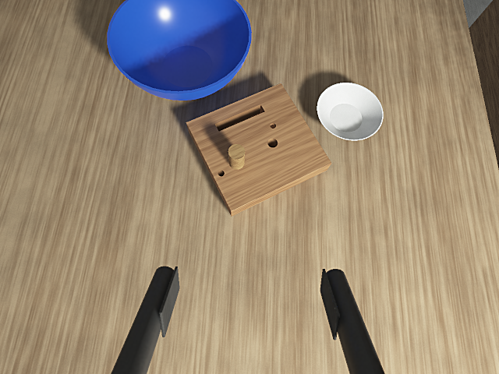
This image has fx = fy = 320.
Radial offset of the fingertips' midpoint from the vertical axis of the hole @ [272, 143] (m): 0.167
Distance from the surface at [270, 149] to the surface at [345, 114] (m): 0.117
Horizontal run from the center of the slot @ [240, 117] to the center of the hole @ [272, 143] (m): 0.050
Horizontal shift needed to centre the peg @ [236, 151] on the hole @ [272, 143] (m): 0.049
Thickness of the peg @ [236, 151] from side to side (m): 0.018
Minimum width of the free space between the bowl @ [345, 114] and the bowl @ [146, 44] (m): 0.101
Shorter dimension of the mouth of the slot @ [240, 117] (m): 0.011
